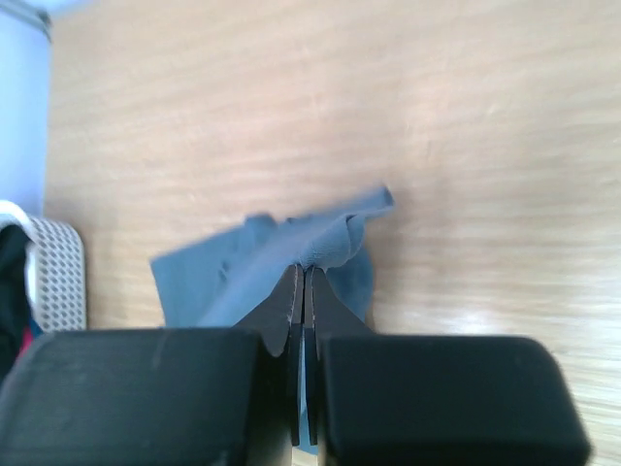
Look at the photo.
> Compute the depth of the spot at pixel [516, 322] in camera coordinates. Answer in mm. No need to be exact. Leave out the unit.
295
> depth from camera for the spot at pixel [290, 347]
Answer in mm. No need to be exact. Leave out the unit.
74
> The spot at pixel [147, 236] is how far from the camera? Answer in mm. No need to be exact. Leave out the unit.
495
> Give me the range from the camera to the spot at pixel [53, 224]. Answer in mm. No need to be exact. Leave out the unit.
536
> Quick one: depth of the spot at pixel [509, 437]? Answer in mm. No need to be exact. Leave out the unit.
29
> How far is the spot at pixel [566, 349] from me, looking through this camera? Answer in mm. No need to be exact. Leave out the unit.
279
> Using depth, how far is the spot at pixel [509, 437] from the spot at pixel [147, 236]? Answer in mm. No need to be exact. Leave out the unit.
519
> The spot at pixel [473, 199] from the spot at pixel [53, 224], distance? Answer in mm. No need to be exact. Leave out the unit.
548
